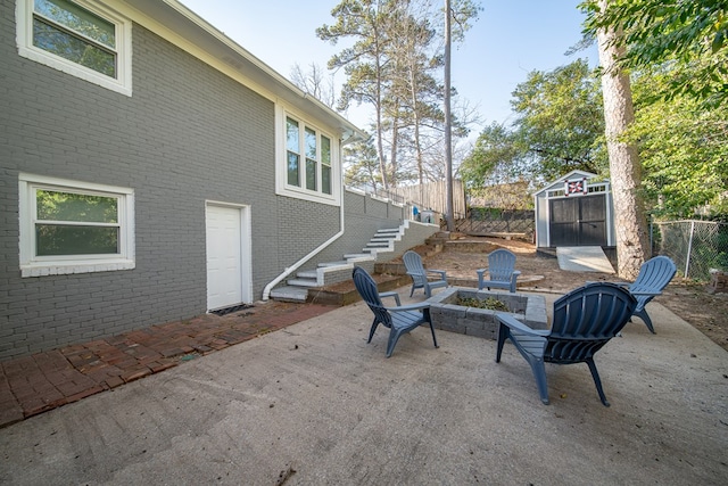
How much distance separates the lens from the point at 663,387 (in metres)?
2.41

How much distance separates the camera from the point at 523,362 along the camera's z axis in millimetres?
2889

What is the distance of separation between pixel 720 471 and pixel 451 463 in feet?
4.92

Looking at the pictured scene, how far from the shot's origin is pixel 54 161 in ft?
10.5

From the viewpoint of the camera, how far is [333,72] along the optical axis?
47.9ft

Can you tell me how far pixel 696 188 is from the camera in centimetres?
554

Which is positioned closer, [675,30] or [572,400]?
[572,400]

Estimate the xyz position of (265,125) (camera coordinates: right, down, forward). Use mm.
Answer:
(-2125, -2530, 5871)

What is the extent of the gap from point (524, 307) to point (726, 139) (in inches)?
198

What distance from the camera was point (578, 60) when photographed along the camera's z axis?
11.9m

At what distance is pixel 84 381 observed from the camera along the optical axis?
2525 millimetres

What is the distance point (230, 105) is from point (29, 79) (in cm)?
260

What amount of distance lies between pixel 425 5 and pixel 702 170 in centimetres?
1367

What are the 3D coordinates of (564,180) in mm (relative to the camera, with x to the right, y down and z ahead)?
(8077, -2517, 10938)

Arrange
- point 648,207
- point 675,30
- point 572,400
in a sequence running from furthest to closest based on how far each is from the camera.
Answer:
point 648,207
point 675,30
point 572,400

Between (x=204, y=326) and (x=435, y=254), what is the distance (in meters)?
8.67

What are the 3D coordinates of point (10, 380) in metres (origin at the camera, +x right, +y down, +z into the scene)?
(-3.26, 1.27, 2.51)

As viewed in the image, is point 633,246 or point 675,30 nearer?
point 675,30

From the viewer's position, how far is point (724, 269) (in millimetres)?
6621

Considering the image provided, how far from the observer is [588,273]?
786cm

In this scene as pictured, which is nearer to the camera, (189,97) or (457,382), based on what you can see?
(457,382)

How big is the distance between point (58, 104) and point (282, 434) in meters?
4.50

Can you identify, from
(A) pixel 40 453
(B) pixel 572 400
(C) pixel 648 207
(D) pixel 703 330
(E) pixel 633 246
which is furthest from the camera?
(C) pixel 648 207
